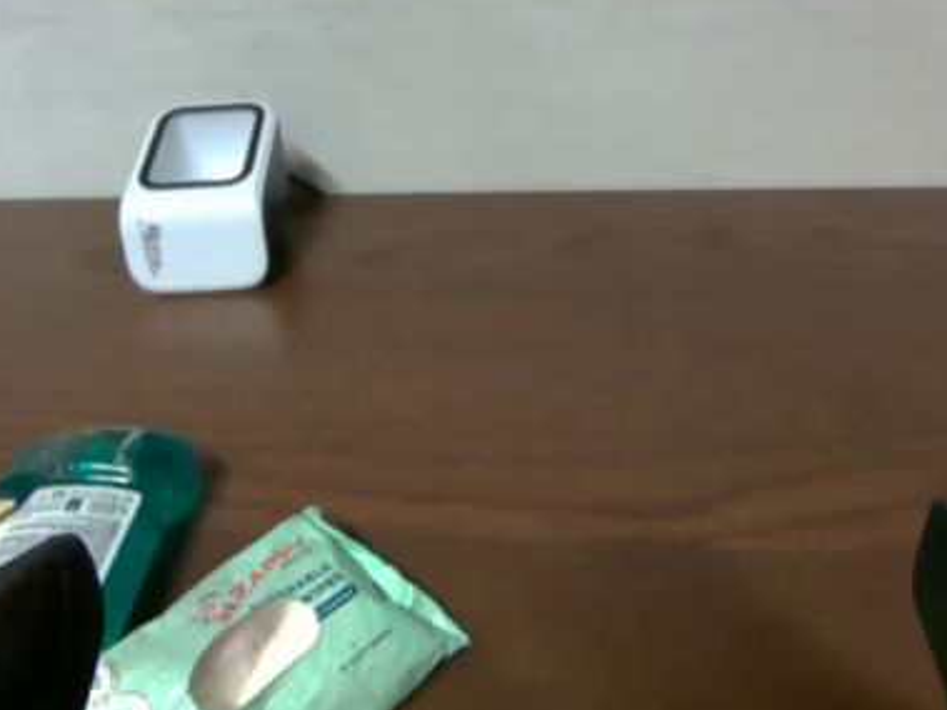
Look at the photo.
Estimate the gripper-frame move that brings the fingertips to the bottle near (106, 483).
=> The gripper should go 14.3 cm left, 11.8 cm down and 17.3 cm forward.
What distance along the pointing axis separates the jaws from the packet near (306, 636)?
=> Roughly 10.7 cm ahead of the tips.
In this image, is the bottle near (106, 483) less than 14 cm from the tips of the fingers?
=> Nope
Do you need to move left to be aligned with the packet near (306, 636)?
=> Yep
